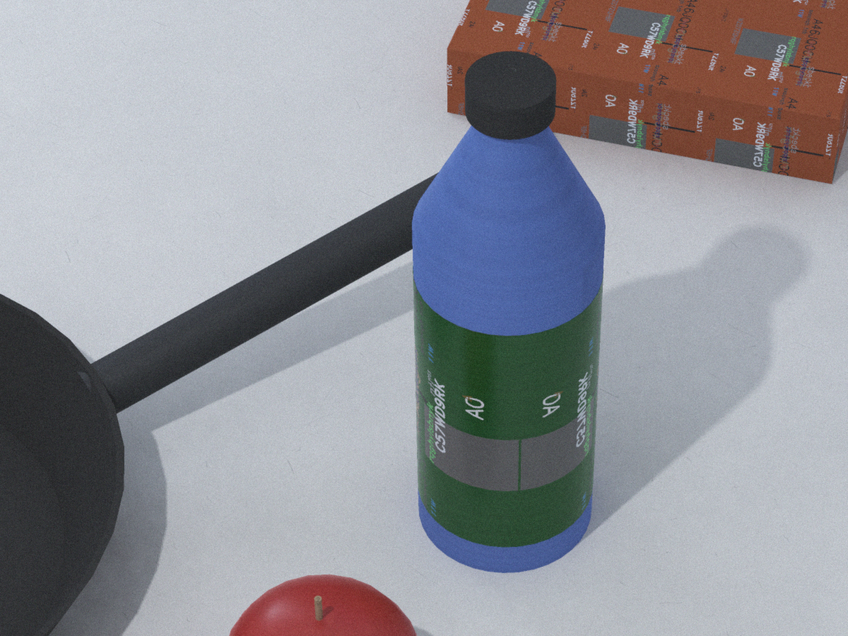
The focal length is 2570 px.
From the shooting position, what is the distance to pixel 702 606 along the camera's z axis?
95.5 cm

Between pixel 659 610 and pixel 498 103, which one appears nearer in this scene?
pixel 498 103

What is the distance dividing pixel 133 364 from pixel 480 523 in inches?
5.83

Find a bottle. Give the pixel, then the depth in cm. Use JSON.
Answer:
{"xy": [507, 330], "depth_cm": 87.7}

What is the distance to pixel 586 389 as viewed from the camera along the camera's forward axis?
0.919 m

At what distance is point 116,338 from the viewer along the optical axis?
1059 mm

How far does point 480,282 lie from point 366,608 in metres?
0.118

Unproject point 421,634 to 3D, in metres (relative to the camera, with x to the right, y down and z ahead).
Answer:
(-0.001, 0.117, 0.947)

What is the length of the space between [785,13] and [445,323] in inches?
13.03

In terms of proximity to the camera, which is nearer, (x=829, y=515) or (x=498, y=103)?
(x=498, y=103)

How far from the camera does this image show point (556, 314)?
87.7 centimetres

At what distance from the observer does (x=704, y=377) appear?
1039 millimetres

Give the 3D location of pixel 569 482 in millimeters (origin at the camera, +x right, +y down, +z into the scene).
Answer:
(53, 60, 945)

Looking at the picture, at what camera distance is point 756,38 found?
44.61 inches

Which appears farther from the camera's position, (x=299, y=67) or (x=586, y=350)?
(x=299, y=67)

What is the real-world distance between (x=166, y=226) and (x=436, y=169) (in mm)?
122

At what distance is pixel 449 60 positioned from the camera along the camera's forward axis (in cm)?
113.6

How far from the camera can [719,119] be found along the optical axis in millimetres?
1114
